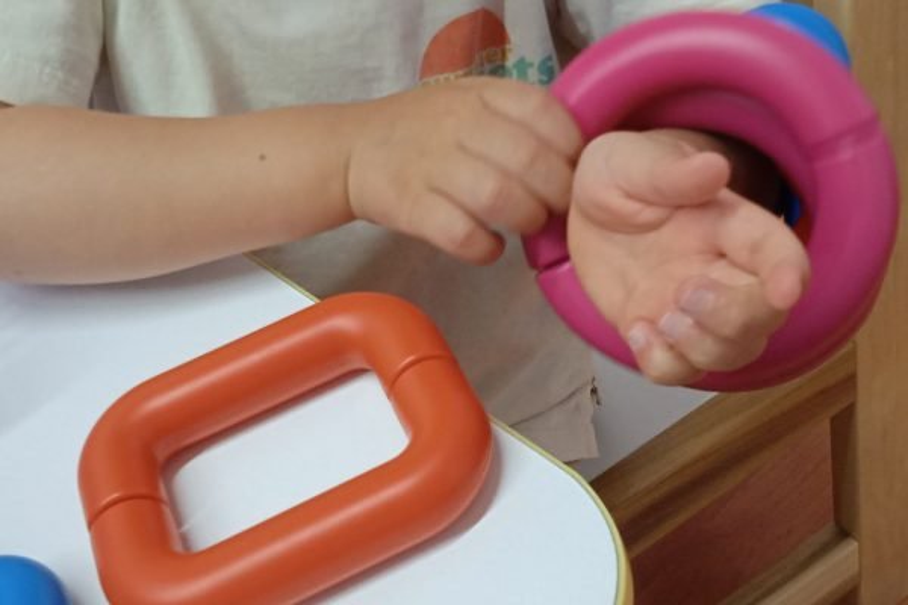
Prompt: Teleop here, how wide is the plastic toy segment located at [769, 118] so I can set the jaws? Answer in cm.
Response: 11.6 centimetres.

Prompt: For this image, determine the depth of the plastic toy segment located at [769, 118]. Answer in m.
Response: 0.586 metres.

